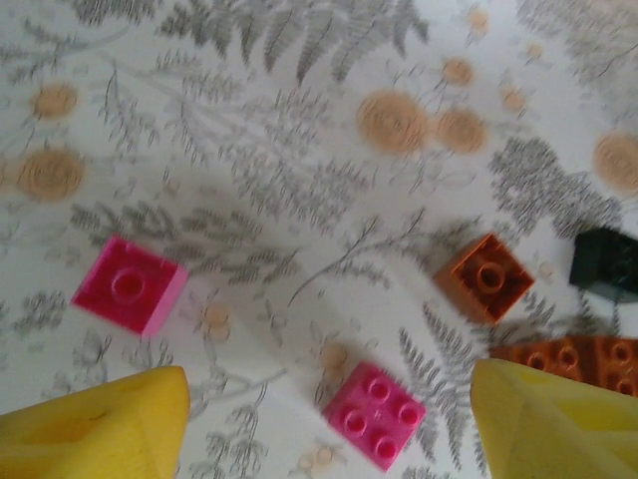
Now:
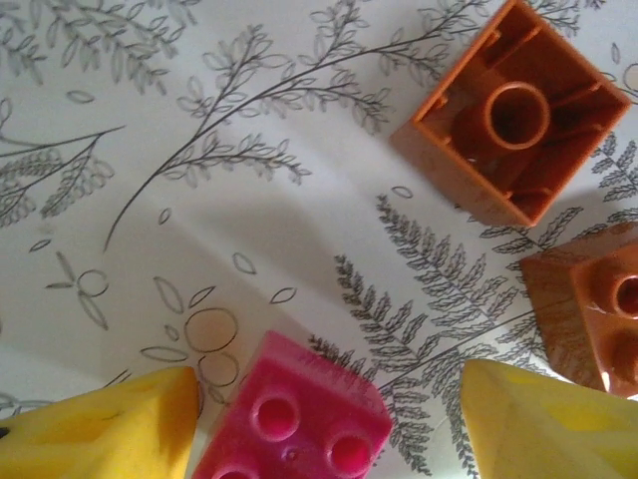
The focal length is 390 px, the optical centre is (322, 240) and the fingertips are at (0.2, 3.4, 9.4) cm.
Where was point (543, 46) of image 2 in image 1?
[502, 253]
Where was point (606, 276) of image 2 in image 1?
[526, 355]
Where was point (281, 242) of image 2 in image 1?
[375, 316]
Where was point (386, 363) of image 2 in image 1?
[418, 390]
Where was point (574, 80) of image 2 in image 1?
[514, 268]
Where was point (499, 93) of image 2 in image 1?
[484, 266]
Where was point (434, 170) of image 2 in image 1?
[452, 294]
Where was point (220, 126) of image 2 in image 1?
[355, 255]
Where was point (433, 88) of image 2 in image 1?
[453, 257]
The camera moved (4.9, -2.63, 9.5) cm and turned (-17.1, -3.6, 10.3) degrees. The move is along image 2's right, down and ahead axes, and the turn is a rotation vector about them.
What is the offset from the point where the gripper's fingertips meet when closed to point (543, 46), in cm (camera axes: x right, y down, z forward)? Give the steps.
Same point in image 1: (502, 253)
Lens distortion: small
Corrected for the turn = (502, 253) rotated by (17.1, 3.6, -10.3) degrees = (531, 95)
Disparity in y = 95 - 46 = 49 px
Pixels from centre = 95 - 240 = -145 px
Depth = (focal length · move down - pixels from centre · move ahead) / disparity = (390 · (-2.63) - (-145) · 9.5) / 49 = (-1025.7 - (-1377.5)) / 49 = 351.8 / 49 = 7.2 cm
Right of the camera = (x - centre x) · depth / focal length = (543 - 322) · 7.2 / 390 = 4.1 cm
Down from the camera = (y - centre y) · depth / focal length = (46 - 240) · 7.2 / 390 = -3.6 cm
From the fingertips = (right, down, depth) - fingertips = (4.1, -3.6, 7.2) - (0.2, 3.4, 9.4) = (3.9, -7.0, -2.2) cm
Between the fingers? no
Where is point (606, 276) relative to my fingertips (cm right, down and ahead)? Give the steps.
Same point in image 1: (526, 355)
Lens distortion: small
Corrected for the turn = (526, 355) rotated by (17.1, 3.6, -10.3) degrees = (559, 198)
Disparity in y = 198 - 276 = -78 px
Pixels from centre = 198 - 240 = -42 px
Depth = (focal length · move down - pixels from centre · move ahead) / disparity = (390 · (-2.63) - (-42) · 9.5) / (-78) = (-1025.7 - (-399)) / (-78) = -626.7 / (-78) = 8.0 cm
Right of the camera = (x - centre x) · depth / focal length = (606 - 322) · 8.0 / 390 = 5.8 cm
Down from the camera = (y - centre y) · depth / focal length = (276 - 240) · 8.0 / 390 = 0.7 cm
From the fingertips = (right, down, depth) - fingertips = (5.8, 0.7, 8.0) - (0.2, 3.4, 9.4) = (5.6, -2.7, -1.4) cm
Between the fingers? no
